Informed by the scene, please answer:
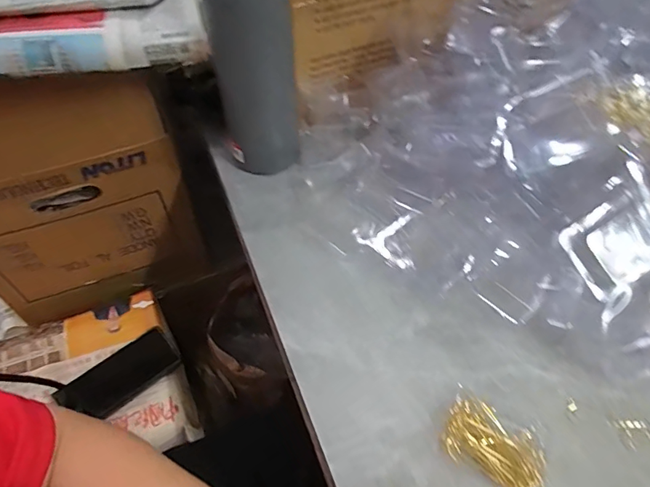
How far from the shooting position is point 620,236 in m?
0.41

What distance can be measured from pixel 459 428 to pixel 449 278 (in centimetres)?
14.5

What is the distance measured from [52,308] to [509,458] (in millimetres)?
739

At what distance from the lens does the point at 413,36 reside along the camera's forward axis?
564 millimetres

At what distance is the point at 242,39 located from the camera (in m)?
0.44

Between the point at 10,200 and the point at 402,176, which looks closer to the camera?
the point at 402,176

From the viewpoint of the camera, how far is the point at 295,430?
548 mm

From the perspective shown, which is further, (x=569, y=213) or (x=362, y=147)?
(x=362, y=147)

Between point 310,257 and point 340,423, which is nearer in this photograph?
point 340,423

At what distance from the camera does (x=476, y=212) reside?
17.45 inches

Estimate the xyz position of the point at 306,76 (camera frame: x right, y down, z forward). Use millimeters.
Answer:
(-22, -203, 555)

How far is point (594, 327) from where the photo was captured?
400mm

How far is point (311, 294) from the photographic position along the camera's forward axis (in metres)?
0.44

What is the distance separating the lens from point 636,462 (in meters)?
0.34

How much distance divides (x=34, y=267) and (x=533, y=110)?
712mm

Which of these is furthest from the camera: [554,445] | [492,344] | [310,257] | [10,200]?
[10,200]

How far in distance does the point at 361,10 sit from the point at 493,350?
397 mm

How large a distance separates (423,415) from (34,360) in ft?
2.01

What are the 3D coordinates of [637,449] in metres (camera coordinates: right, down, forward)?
(0.238, 0.157, 0.348)

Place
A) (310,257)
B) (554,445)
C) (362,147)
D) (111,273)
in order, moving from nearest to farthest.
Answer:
(554,445), (310,257), (362,147), (111,273)

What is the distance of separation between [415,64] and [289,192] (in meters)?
0.21

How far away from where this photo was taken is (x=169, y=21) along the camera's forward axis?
463 millimetres

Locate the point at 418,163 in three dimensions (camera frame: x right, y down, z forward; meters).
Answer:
(0.098, -0.084, 0.479)
